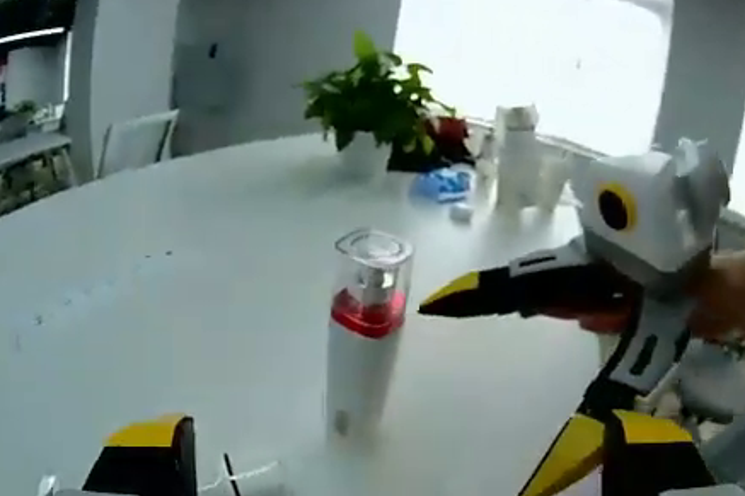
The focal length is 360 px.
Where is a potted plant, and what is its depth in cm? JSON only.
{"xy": [375, 106], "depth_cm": 84.4}
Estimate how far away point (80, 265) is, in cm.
39.6
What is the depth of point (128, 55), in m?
1.669
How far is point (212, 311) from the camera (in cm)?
37.6
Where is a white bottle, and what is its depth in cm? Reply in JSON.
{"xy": [375, 259], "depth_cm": 19.3}
